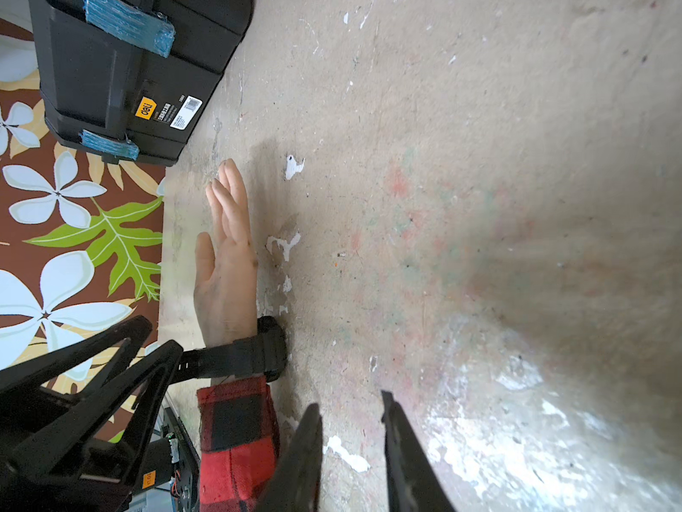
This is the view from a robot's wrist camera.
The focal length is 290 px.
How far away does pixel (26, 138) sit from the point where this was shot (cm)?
57.1cm

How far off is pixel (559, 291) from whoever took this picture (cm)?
10.9cm

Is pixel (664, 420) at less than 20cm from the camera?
Yes

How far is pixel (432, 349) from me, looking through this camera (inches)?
5.9in

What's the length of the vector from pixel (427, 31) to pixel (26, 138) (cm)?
77.8cm

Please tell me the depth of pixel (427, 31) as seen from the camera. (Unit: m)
0.157m

